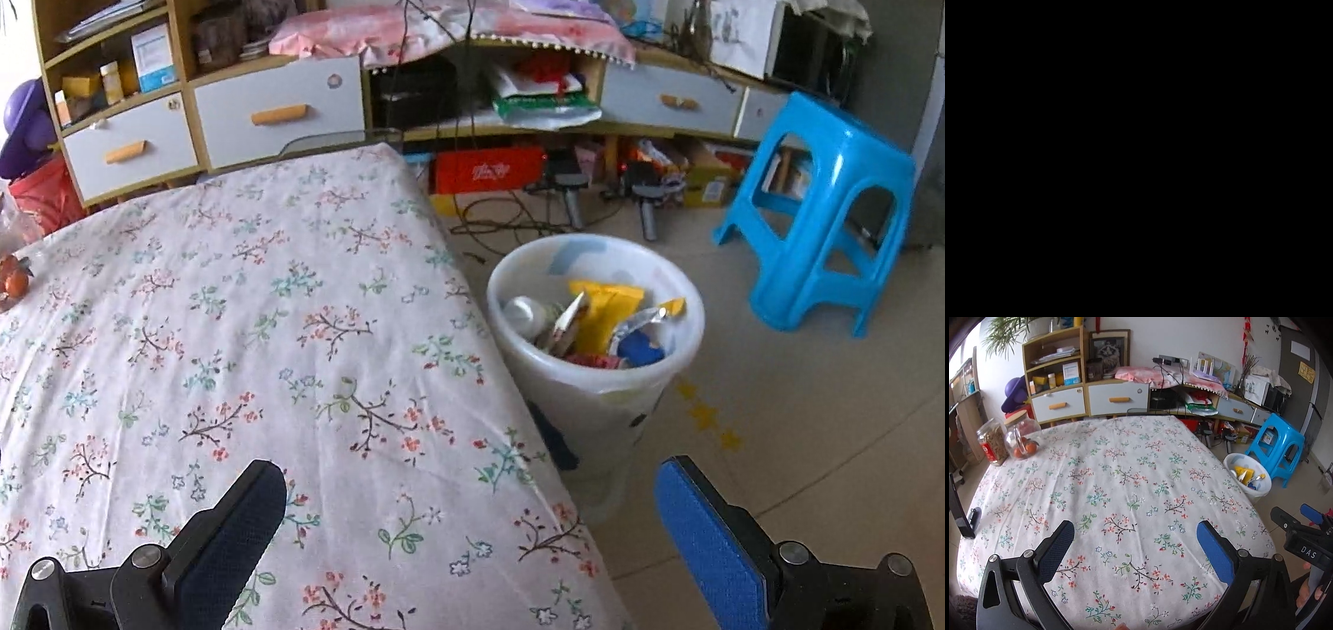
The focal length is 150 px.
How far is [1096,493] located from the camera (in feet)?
0.909

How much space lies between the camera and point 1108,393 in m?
0.772

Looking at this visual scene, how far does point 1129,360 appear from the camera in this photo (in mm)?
851

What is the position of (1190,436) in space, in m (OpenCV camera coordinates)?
(0.179, -0.142, 0.457)

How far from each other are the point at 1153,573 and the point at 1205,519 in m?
0.134

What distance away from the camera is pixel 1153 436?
43.6 cm

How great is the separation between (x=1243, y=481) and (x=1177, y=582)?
1.328 ft

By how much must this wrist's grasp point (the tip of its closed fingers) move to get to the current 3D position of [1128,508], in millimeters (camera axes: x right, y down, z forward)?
(-15, 18, 127)

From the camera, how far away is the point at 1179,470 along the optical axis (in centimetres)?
33.5

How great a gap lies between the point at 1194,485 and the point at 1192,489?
0.012 m

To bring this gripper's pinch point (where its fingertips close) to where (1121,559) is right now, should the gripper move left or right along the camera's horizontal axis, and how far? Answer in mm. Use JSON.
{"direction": "left", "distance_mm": 22}

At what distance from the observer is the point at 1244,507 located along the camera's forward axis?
0.838 feet

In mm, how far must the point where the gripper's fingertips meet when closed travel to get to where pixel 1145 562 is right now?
107

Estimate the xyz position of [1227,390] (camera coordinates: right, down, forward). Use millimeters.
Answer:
(780, -754, 927)

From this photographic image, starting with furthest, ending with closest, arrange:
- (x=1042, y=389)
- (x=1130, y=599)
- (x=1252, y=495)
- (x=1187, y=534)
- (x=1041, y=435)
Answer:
(x=1042, y=389)
(x=1041, y=435)
(x=1252, y=495)
(x=1187, y=534)
(x=1130, y=599)

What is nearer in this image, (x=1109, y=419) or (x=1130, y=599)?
(x=1130, y=599)

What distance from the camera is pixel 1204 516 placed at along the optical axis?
0.806 ft

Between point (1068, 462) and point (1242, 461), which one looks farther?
point (1242, 461)

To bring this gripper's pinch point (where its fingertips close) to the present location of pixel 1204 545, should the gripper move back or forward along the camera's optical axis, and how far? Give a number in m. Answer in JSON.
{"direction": "back", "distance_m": 0.039}

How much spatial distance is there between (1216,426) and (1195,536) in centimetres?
115.4

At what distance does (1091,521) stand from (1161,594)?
0.161 metres

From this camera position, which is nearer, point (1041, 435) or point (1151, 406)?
point (1041, 435)

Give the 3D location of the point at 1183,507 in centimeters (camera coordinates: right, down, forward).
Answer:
(8.7, 5.4, 26.0)

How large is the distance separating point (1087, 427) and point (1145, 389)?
535 millimetres

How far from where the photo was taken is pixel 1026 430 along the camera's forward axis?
0.322 m

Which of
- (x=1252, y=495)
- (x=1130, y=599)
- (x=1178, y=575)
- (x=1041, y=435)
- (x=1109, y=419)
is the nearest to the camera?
(x=1130, y=599)

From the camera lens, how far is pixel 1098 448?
0.384 meters
